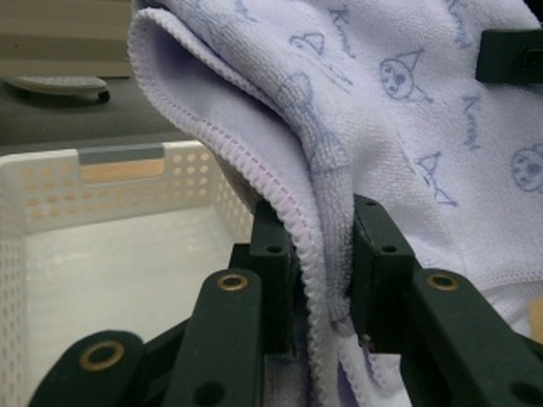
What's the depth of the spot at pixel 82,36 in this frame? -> 1.234 meters.
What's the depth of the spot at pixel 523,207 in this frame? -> 0.175 meters.
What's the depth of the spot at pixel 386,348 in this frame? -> 0.082 meters.
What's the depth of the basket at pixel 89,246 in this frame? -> 0.359 meters.
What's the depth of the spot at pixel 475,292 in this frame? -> 0.067 meters.
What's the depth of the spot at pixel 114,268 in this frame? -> 0.345 meters.
